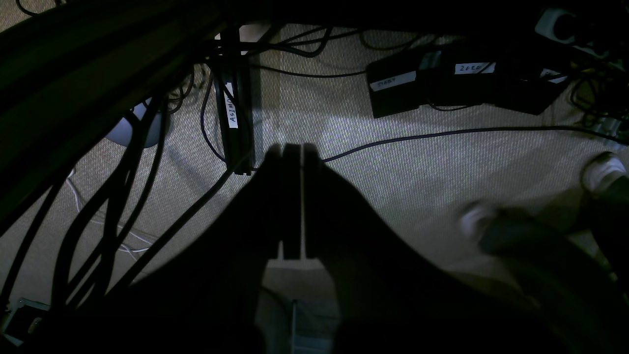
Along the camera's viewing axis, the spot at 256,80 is 23.0 in out.
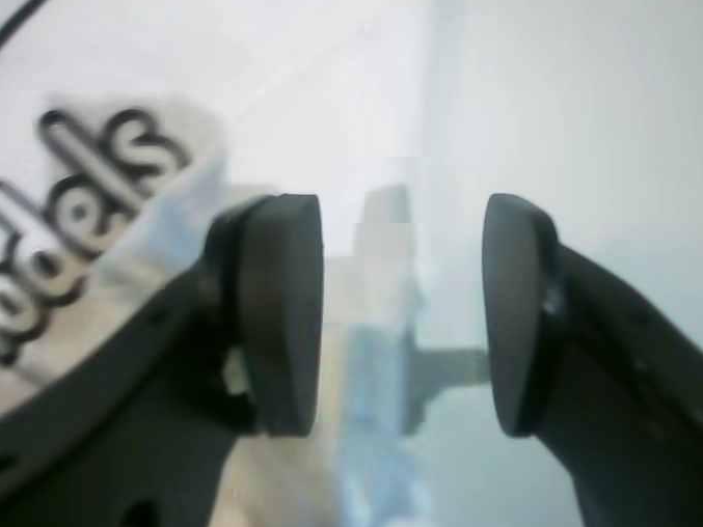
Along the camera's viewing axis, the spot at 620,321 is 2.8 in out.
